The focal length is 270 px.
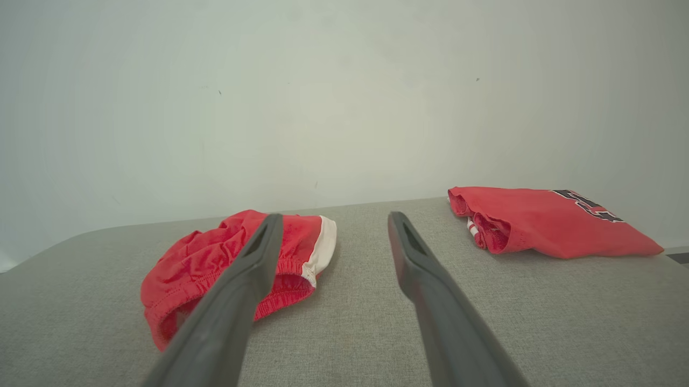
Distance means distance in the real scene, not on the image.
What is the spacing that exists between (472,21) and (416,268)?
0.654m

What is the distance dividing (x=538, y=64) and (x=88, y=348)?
85.7 cm

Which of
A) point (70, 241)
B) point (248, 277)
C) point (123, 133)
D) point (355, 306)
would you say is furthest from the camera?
point (123, 133)

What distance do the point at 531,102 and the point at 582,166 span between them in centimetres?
21.2

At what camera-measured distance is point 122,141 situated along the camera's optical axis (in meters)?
0.668

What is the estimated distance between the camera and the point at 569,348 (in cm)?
20.7

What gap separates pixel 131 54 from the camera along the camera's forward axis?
23.25 inches

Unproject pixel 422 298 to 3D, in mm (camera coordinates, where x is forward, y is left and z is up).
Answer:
(75, -21, -24)

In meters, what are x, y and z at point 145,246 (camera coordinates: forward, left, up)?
(0.416, 0.322, -0.054)

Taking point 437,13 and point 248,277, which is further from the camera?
point 437,13

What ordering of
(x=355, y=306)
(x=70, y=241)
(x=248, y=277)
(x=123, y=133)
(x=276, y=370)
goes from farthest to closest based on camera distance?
(x=123, y=133), (x=70, y=241), (x=355, y=306), (x=276, y=370), (x=248, y=277)

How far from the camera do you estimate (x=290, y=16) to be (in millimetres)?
549

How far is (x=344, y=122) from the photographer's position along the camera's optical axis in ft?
2.035

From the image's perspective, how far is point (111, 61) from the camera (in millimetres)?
598

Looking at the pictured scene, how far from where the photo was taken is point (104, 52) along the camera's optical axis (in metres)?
0.591

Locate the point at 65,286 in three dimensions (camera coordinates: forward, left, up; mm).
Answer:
(334, 375, -98)

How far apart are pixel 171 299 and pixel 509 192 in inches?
18.39

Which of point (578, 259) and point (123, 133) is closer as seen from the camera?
point (578, 259)

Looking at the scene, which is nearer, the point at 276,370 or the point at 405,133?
the point at 276,370

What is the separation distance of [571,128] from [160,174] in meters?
1.022

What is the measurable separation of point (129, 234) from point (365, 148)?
20.15 inches

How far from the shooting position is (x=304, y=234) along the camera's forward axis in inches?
11.17

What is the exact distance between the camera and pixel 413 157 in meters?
0.641
